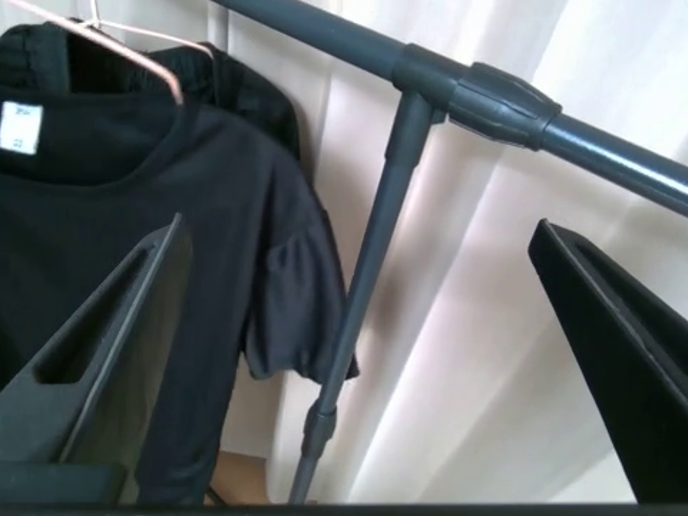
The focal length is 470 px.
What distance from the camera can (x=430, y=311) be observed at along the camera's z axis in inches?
21.25

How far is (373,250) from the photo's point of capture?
32.9cm

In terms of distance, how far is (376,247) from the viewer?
327mm

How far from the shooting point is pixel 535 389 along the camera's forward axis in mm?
550

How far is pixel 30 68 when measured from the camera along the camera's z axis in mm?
449
